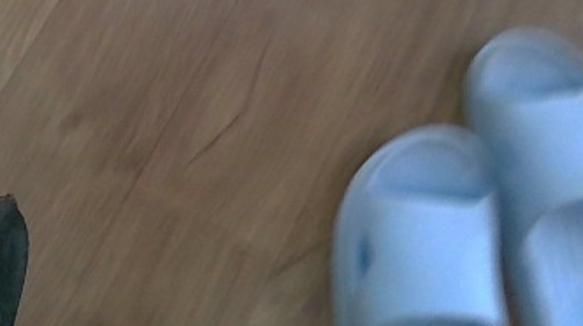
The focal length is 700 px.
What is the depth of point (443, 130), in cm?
44.4
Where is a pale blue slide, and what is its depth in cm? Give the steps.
Position in the image: (427, 298)
Opposite edges: (334, 312), (502, 303)
Size in the image = sqrt((502 - 334)^2 + (312 - 303)^2) = 168 px
Real size ≈ 9.4 cm
Depth = focal length * real size / size in the image = 700 * 9.4 / 168 = 39.2 cm
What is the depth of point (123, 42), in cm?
43.8
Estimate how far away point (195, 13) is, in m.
0.45
